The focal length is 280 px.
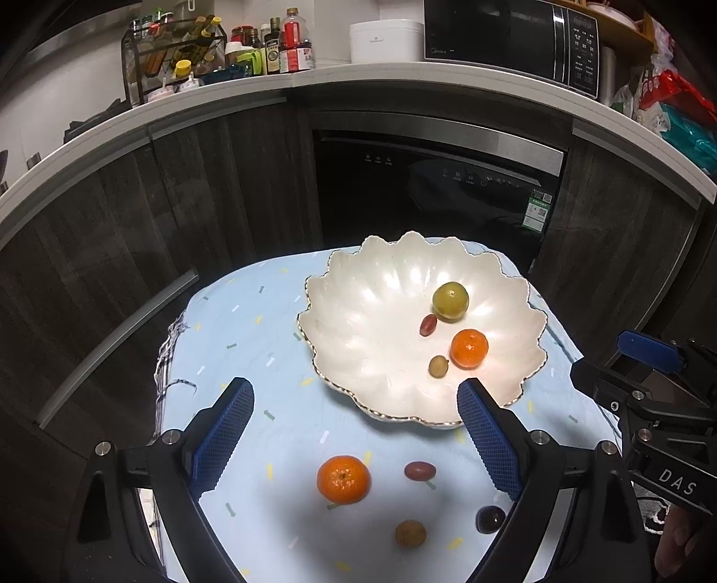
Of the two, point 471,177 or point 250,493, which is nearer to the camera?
point 250,493

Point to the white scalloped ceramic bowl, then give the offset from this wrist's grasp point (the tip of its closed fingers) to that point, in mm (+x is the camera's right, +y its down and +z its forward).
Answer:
(358, 323), offset (5, -11, 221)

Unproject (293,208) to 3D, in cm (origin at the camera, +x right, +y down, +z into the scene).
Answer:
(-17.5, -27.7, 74.5)

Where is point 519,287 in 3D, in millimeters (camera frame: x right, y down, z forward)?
(213, -22, 310)

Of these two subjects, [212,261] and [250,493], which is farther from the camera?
[212,261]

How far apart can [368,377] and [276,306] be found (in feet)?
0.586

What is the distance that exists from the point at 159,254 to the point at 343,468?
1.764ft

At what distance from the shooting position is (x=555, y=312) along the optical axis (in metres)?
0.510

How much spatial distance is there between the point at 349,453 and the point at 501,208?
50.3 cm

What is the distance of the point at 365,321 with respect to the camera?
1.170 feet

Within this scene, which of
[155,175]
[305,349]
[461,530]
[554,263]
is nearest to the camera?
[461,530]

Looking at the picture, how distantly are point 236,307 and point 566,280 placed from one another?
24.88 inches

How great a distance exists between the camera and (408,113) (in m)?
0.454

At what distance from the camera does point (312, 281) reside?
32.1 cm

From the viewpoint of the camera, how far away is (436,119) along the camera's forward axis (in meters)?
0.429

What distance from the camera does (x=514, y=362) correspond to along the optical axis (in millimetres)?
268

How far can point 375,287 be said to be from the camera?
384 mm

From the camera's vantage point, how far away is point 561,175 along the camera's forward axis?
0.348 meters

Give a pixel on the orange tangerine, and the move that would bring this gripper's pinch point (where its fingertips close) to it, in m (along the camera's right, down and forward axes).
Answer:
(343, 479), offset (-0.009, 0.109, 0.063)
